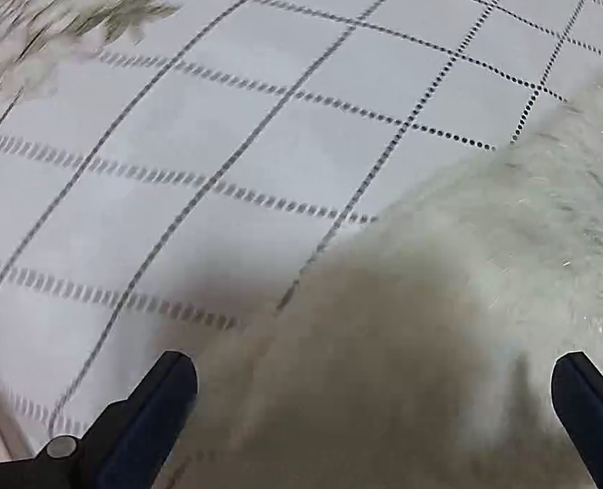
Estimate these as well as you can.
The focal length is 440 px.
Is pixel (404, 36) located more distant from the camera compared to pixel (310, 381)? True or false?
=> True.
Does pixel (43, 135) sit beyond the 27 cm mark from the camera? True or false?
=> False.
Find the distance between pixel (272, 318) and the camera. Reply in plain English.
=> Measured from the camera, pixel (272, 318) is 18.2 cm away.
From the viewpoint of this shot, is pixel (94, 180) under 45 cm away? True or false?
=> True.
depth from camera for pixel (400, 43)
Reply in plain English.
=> Looking through the camera, pixel (400, 43) is about 20.5 cm away.
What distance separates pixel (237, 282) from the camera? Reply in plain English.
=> Pixel (237, 282) appears at a camera distance of 18.5 cm.
